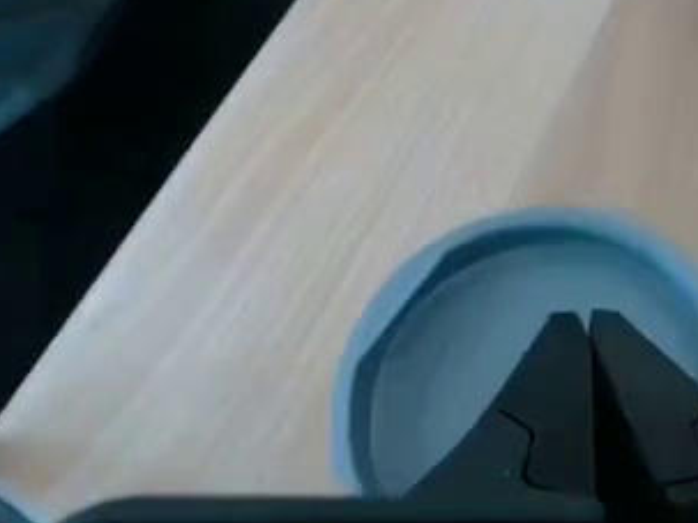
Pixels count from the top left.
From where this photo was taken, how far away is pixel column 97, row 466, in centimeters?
The depth is 17.5 cm.
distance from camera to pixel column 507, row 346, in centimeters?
Maybe 11.2 cm.
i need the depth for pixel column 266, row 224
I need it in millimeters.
I'd say 181 mm.
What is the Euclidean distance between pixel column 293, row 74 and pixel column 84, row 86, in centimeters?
40.5 cm
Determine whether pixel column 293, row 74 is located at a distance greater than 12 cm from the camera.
yes
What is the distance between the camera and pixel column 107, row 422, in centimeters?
The camera is 17.8 cm from pixel column 107, row 422.
